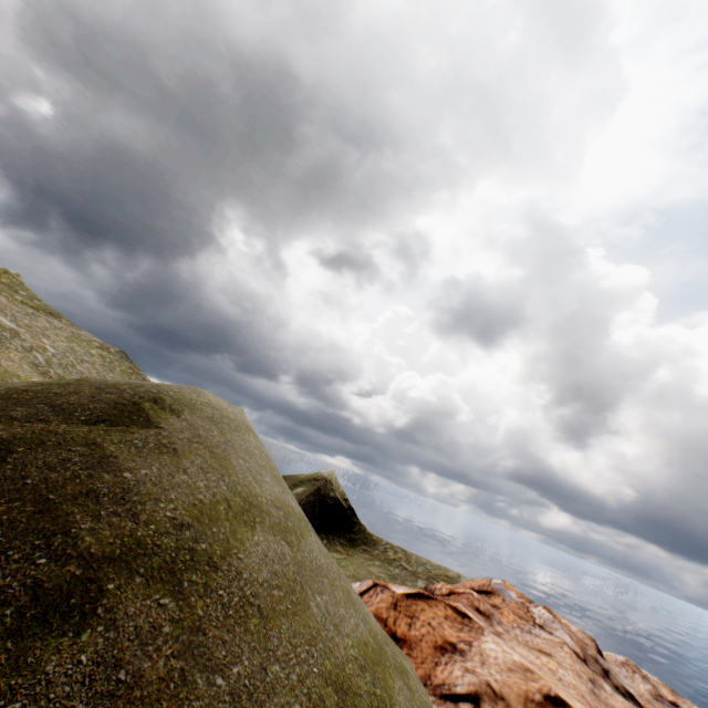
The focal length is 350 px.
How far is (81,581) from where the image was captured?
441 cm

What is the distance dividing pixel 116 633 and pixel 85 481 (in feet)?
7.88

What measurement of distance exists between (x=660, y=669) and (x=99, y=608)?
121207mm

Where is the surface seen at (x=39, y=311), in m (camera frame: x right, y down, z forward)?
(-39.98, -5.41, 44.97)

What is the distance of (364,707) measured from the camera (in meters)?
6.17

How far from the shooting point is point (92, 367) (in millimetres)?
33656

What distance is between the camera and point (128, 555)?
16.2 feet

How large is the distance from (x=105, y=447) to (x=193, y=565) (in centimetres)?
274

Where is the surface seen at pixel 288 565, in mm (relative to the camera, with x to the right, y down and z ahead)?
(-1315, 4233, 7074)

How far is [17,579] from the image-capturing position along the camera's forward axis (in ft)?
13.6

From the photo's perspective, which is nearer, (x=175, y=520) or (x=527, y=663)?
(x=175, y=520)

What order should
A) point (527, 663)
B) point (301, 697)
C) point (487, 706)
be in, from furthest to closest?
point (527, 663), point (487, 706), point (301, 697)

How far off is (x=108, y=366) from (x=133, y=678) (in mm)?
40501

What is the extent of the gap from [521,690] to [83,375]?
119 ft

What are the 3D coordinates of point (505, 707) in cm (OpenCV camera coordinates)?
(397, 928, 930)

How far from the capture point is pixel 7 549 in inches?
173

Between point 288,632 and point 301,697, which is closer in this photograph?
point 301,697

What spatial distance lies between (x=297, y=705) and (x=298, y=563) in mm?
2520

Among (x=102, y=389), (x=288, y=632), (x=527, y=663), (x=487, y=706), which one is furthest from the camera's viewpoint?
(x=527, y=663)

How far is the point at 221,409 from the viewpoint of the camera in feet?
34.4

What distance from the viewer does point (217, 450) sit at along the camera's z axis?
817 centimetres

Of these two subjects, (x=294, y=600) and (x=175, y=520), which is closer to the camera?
(x=175, y=520)

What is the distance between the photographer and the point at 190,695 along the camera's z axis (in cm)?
416
